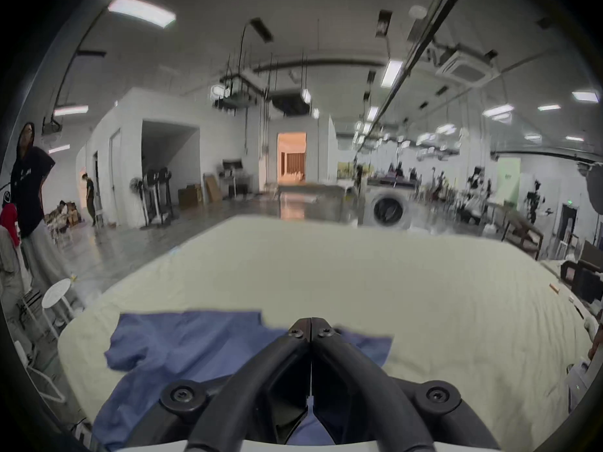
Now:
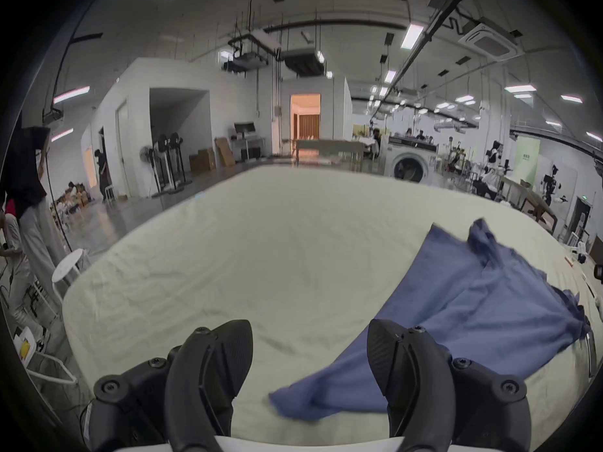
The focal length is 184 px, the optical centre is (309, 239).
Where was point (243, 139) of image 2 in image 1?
[231, 176]
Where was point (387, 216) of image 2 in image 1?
[344, 282]
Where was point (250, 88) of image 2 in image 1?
[239, 125]
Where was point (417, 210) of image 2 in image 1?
[379, 270]
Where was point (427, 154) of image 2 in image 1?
[407, 192]
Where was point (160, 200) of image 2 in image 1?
[147, 232]
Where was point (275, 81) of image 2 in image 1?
[263, 120]
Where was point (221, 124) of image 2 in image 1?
[209, 161]
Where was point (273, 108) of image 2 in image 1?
[261, 146]
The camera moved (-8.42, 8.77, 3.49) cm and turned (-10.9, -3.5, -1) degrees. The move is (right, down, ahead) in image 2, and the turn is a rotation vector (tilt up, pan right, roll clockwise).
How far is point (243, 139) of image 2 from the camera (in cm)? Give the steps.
Same point in image 1: (231, 176)
Lens distortion: too large to triangulate
Depth ~ 494.8 cm
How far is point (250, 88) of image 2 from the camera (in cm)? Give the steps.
Same point in image 1: (239, 125)
Lens distortion: too large to triangulate
Depth ~ 481.9 cm
